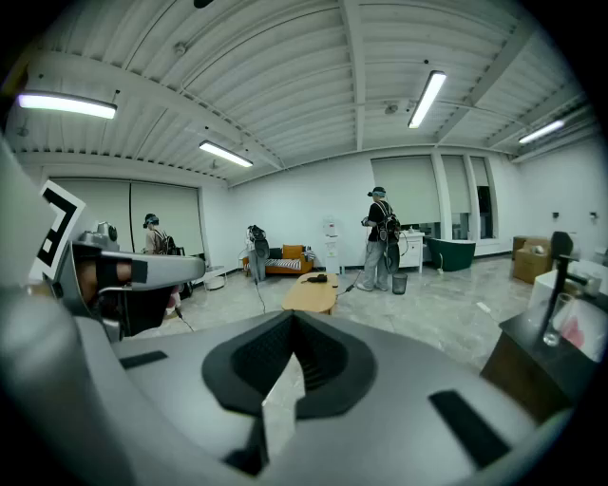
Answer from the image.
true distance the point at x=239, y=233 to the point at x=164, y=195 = 89.7 inches
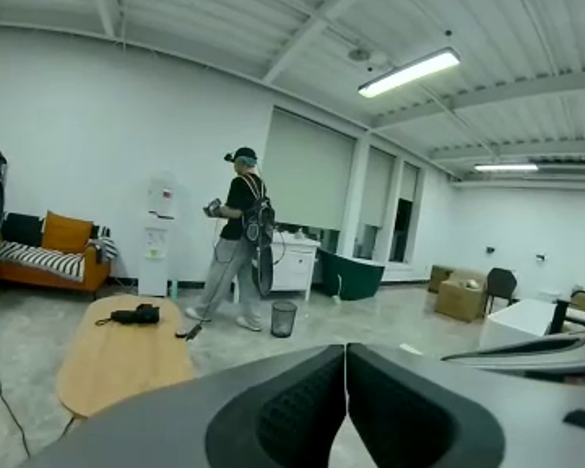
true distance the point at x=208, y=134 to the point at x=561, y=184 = 234.9 inches
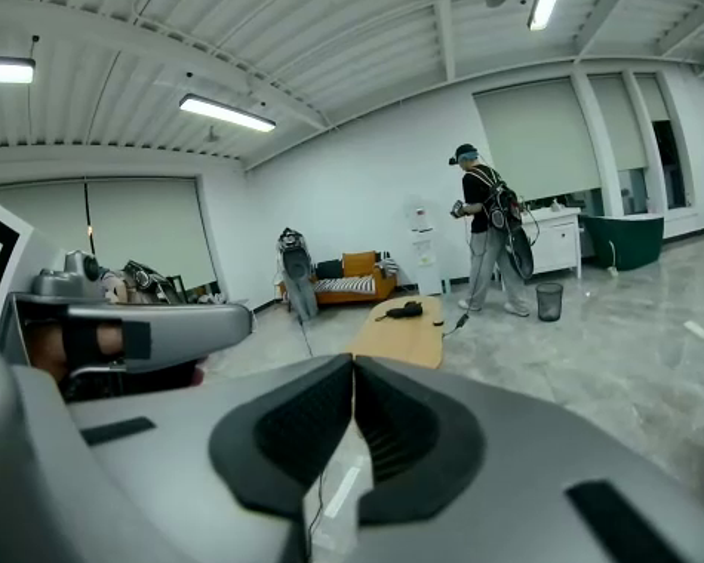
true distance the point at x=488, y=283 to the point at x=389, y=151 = 85.1 inches
